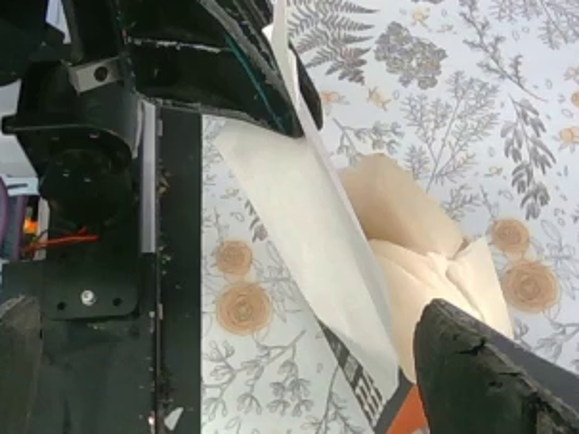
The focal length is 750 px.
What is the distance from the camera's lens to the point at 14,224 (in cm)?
56.1

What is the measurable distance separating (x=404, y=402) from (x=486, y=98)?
30.6cm

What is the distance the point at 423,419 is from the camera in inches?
18.01

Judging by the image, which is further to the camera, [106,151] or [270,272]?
[270,272]

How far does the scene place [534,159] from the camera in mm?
588

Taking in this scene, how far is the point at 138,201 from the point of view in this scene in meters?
0.559

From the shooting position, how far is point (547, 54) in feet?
2.093

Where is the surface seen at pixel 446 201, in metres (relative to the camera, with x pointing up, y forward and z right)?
(0.011, 0.571, 0.116)

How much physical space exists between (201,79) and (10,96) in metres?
0.214

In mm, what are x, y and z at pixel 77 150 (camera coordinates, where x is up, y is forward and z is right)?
(40, 443, -128)

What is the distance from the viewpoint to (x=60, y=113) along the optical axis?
435 millimetres

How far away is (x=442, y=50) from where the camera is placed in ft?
2.107

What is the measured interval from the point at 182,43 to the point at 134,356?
0.299 metres

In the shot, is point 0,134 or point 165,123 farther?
point 165,123

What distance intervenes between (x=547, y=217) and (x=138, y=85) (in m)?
0.378

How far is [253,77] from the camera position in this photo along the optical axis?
24.9cm

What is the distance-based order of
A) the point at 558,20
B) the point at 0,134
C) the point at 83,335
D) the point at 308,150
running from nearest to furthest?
the point at 308,150, the point at 0,134, the point at 83,335, the point at 558,20

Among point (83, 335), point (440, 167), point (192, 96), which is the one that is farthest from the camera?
point (440, 167)

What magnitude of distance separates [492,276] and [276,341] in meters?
0.170

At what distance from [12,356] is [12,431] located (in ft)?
0.043

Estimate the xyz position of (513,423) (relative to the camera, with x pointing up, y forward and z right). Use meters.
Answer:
(-0.027, 0.101, 0.029)

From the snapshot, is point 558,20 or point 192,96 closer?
point 192,96

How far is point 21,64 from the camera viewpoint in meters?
0.370
